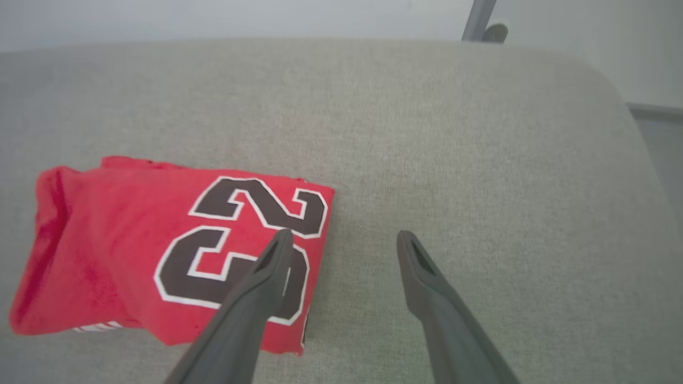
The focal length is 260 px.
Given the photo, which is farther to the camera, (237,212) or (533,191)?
(533,191)

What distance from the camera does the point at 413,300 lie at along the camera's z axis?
8.4cm

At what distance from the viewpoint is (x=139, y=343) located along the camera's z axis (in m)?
0.181

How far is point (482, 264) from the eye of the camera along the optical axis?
0.190 m

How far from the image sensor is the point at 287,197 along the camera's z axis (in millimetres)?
171

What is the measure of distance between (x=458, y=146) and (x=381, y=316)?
16.1 cm

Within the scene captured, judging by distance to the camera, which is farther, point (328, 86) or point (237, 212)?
point (328, 86)

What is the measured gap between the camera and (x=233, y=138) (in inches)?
9.78

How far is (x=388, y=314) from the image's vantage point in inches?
7.04

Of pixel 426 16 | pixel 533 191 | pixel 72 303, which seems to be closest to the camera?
pixel 72 303

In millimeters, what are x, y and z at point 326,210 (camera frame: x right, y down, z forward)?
(-8, 12, 176)

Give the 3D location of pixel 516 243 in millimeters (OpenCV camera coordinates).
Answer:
(134, 38, 195)

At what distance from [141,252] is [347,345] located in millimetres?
136

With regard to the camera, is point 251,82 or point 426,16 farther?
point 426,16

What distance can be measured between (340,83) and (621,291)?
0.967ft

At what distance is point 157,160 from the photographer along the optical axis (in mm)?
240

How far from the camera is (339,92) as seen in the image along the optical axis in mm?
274

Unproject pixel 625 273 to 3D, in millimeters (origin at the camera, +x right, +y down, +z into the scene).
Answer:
(210, 59, 181)

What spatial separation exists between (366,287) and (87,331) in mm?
208

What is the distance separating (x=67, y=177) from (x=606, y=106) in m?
0.491

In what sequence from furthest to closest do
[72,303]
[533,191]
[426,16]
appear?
[426,16]
[533,191]
[72,303]

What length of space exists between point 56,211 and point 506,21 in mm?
697

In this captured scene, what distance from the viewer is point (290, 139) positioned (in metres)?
0.245
